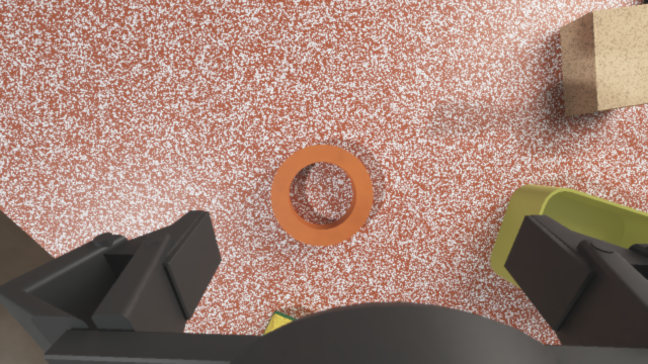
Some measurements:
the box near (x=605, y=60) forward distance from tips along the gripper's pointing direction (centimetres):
25.1
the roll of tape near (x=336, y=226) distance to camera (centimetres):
29.1
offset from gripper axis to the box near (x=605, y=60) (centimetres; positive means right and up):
28.6, 4.9
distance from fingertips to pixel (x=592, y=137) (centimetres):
41.1
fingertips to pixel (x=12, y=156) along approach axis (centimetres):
17.5
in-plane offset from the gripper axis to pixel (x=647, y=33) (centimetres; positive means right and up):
33.2, 7.5
